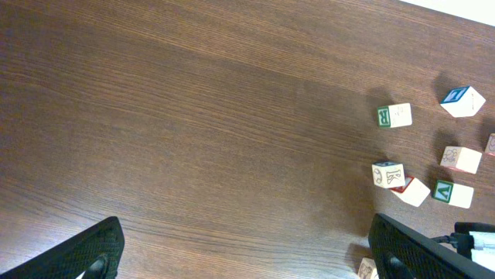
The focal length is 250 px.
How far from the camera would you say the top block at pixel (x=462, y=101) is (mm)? About 345 millimeters.
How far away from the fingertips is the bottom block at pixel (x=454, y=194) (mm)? About 389 millimeters.
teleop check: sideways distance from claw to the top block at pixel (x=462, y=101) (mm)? Right: 299 millimeters.
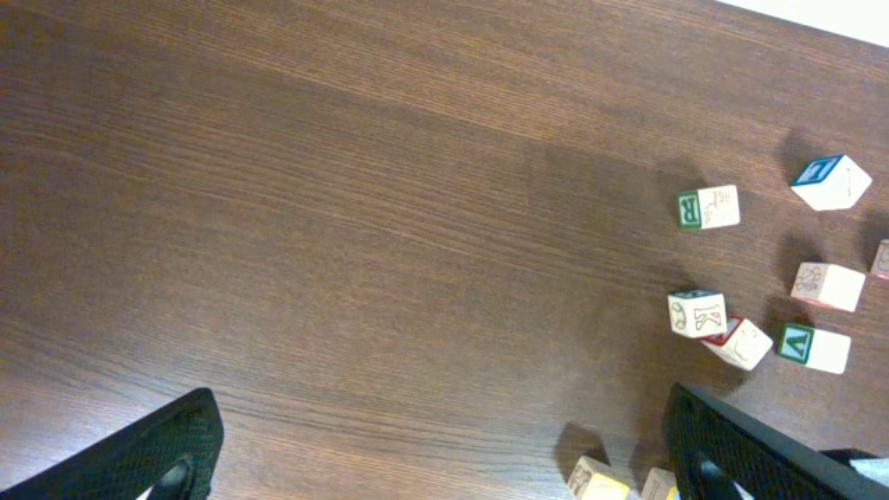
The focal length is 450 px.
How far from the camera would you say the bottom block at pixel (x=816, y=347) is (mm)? About 350 millimeters.
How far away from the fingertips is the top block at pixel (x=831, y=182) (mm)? About 400 millimeters.
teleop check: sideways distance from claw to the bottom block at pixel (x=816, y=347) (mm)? Right: 290 millimeters.
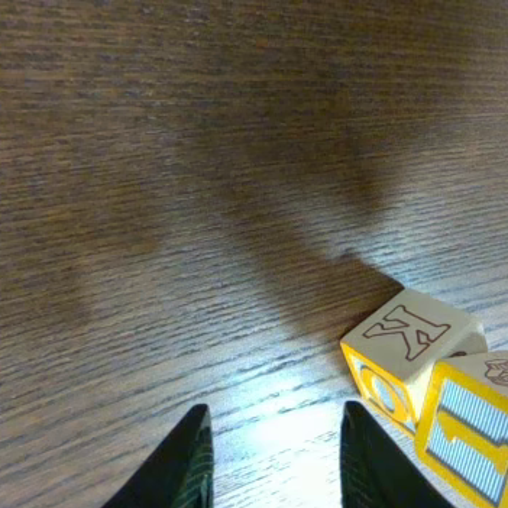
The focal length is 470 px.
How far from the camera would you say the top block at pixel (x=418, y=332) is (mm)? About 140 millimeters.
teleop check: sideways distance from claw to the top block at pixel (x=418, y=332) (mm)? Right: 42 millimeters.
